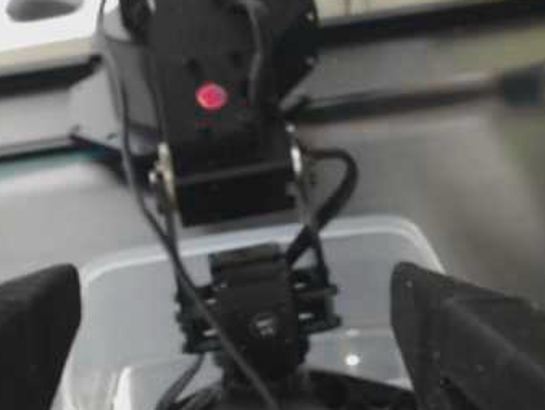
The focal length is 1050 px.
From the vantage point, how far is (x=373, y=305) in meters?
0.624

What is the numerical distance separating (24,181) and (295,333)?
501mm

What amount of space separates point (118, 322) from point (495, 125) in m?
0.349

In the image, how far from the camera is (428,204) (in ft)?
2.396

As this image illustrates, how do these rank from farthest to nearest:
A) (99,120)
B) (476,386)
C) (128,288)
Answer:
(99,120)
(128,288)
(476,386)

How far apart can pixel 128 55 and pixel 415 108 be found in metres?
0.227

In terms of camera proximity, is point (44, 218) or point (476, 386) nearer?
point (476, 386)

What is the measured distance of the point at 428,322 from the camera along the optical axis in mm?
135

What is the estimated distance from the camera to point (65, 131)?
857 mm

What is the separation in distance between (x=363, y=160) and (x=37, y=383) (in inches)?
25.87

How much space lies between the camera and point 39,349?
5.27 inches

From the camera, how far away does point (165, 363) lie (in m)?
0.621

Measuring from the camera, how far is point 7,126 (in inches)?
34.38

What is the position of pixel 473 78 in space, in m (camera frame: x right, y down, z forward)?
(0.162, -0.102, 0.864)

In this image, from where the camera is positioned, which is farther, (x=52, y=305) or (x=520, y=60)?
(x=520, y=60)

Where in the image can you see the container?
[382, 318]

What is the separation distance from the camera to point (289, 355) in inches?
13.24

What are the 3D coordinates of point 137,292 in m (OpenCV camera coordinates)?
(-0.079, 0.051, 0.608)
